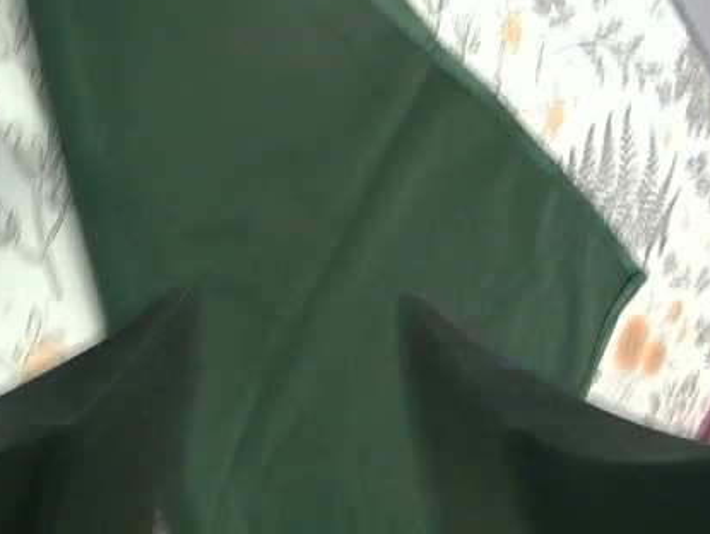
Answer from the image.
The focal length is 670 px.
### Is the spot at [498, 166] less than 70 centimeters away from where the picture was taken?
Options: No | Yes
Yes

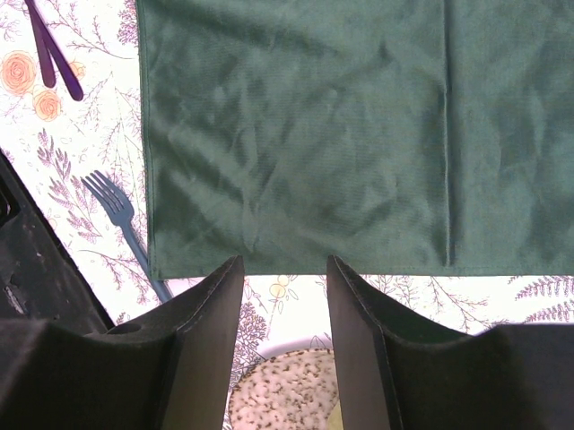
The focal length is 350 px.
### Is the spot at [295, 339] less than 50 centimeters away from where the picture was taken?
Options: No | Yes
Yes

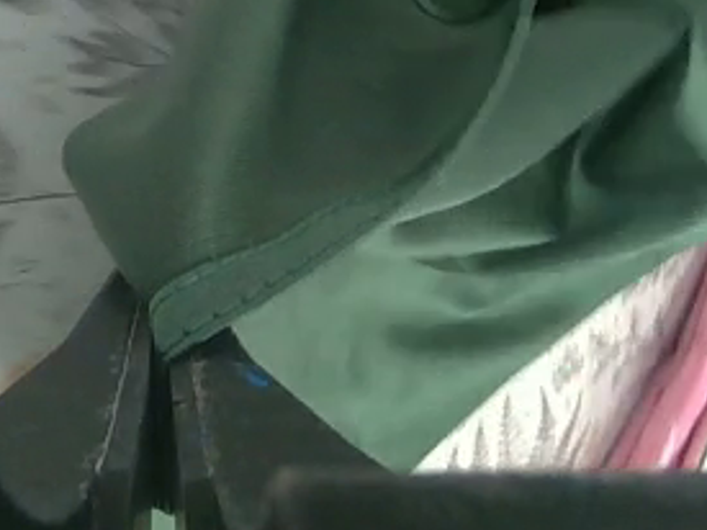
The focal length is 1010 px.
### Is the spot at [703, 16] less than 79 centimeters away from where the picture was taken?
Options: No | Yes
Yes

